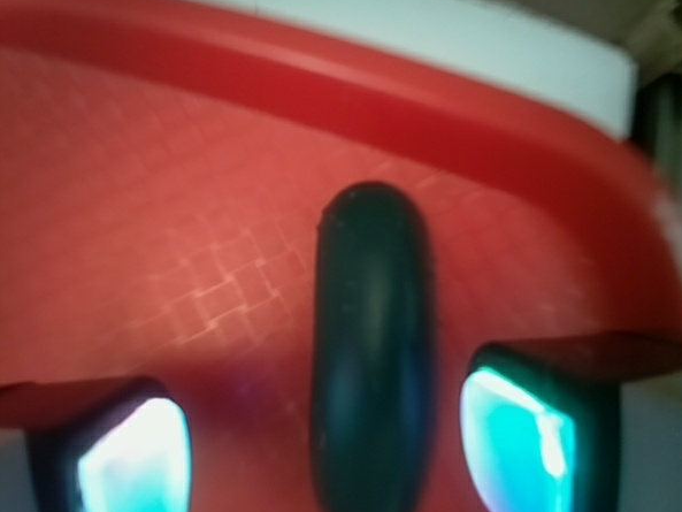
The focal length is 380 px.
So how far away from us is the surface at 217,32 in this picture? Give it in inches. 3.2
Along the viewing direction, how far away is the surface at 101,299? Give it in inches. 3.5
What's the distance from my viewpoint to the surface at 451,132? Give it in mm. 88
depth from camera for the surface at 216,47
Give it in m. 0.084
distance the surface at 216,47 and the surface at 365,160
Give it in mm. 43
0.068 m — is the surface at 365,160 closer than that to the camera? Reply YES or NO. NO
